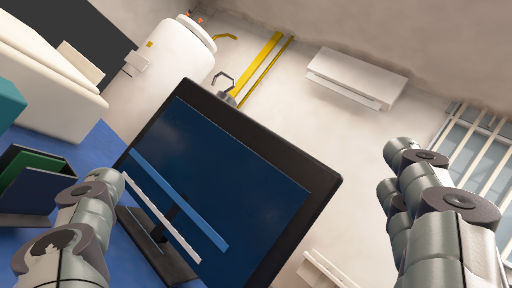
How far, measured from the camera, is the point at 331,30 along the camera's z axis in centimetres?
353.1

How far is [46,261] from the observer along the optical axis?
6.5 cm

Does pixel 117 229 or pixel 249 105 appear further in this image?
pixel 249 105

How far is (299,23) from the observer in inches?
152.48

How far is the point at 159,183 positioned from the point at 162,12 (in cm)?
526.1

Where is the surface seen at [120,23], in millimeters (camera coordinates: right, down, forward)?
(-2572, -2288, 4618)

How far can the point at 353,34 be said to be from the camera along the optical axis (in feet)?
10.881

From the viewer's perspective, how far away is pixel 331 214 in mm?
3226

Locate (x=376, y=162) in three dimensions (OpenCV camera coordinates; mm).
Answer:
(1614, 248, 3259)

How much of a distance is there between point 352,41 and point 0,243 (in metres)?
3.871

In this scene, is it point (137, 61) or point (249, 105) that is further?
point (249, 105)

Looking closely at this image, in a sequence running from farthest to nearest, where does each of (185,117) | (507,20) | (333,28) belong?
1. (333,28)
2. (507,20)
3. (185,117)

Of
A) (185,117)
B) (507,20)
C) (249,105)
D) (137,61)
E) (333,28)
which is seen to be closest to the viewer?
(185,117)

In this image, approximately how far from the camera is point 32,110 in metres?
1.036

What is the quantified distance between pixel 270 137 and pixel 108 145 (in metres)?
1.265

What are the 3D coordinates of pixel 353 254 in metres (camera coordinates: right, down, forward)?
(1.202, 1.362, 2.998)

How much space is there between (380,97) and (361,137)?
23.21 inches

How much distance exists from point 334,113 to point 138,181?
3.182 metres

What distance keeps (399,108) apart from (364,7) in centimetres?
143.4

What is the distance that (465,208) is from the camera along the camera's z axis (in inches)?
2.53

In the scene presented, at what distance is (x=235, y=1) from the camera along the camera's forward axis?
4.547 m

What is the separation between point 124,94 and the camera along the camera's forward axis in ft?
9.986
